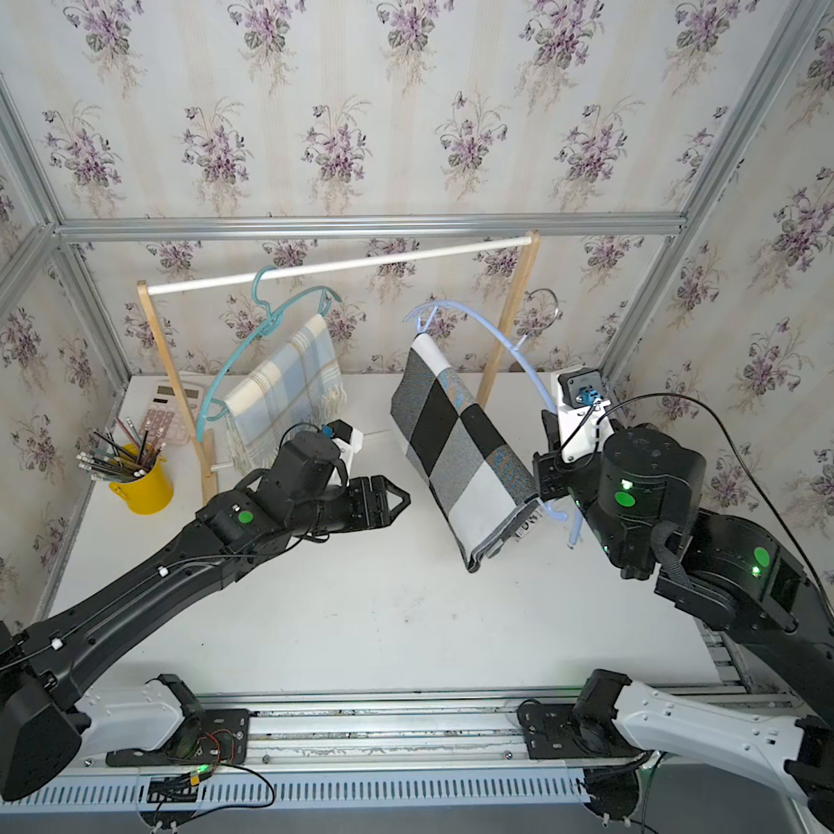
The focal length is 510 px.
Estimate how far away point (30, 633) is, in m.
0.42
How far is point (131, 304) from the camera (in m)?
1.14
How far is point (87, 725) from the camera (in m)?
0.47
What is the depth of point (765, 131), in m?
0.81
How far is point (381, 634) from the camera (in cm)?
84.3
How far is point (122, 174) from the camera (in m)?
0.91
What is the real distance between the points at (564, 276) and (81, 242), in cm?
99.2
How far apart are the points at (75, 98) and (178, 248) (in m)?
0.29
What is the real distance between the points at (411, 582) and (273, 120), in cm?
84.4
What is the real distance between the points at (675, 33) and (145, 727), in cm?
119.6
